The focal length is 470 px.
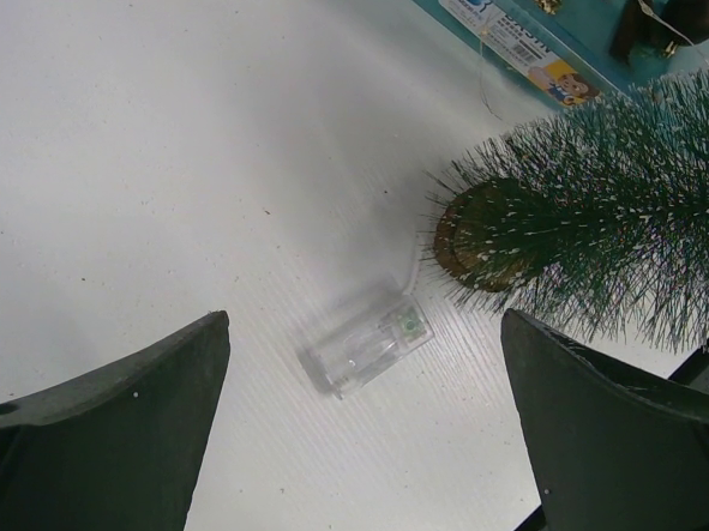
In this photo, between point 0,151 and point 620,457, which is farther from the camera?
point 0,151

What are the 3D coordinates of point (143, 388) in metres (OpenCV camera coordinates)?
(-0.042, 0.025, 0.094)

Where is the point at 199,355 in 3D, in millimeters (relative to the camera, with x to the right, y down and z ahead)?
(-41, 24, 124)

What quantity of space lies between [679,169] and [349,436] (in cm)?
23.6

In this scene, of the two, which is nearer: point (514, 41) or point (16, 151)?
point (16, 151)

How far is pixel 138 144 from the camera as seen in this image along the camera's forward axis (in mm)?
283

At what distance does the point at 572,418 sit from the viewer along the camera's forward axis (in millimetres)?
97

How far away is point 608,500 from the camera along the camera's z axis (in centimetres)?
8.2

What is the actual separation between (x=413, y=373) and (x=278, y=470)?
10.7 centimetres

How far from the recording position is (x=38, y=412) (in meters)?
0.074

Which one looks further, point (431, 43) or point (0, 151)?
point (431, 43)

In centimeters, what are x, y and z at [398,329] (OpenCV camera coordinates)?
(2.9, 4.2, 30.8)

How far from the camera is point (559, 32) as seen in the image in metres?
0.276

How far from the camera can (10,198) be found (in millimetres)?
262

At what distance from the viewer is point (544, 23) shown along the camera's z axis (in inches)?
10.77

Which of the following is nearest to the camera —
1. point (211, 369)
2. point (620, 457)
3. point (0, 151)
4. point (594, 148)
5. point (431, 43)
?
point (620, 457)

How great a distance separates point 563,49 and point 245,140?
0.674 feet

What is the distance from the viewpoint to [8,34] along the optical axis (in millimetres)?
268

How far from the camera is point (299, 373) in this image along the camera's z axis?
0.300 meters

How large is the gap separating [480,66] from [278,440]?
303mm

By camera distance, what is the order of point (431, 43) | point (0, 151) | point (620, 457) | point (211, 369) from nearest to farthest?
point (620, 457) → point (211, 369) → point (0, 151) → point (431, 43)

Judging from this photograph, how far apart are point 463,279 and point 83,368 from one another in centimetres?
23.9

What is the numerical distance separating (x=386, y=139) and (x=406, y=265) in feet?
0.292
